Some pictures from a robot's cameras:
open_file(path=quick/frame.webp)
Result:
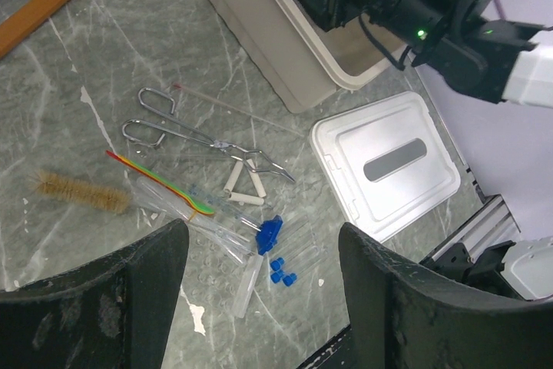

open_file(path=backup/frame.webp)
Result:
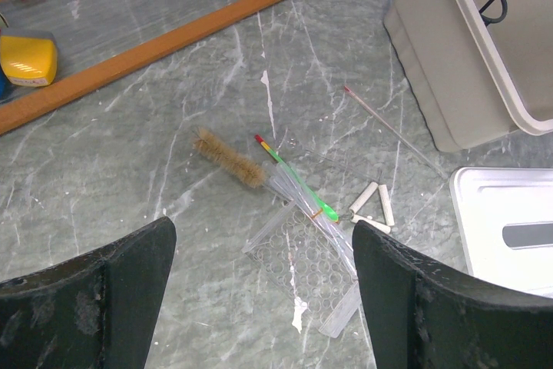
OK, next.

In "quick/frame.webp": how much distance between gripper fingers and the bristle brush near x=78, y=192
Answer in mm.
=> approximately 286 mm
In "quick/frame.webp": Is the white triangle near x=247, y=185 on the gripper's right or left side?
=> left
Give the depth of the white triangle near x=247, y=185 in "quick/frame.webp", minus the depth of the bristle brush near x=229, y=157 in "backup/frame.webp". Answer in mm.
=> 66 mm
